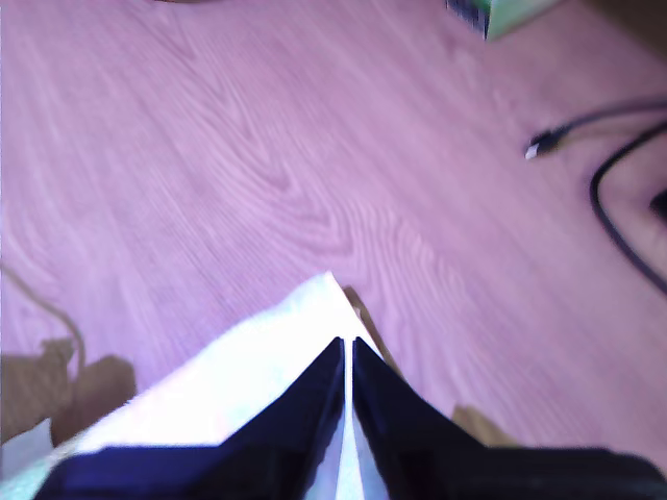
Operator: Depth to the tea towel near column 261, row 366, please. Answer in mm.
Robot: Roughly 252 millimetres from the viewpoint.
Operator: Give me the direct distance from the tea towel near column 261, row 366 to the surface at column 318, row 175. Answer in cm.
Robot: ~12.7 centimetres
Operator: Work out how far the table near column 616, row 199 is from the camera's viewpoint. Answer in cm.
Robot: The depth is 27.8 centimetres.
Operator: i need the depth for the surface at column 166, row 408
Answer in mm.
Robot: Looks like 246 millimetres.
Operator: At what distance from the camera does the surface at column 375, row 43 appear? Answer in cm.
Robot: The camera is 35.8 centimetres from the surface at column 375, row 43.
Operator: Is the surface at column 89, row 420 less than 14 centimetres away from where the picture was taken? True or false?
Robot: false
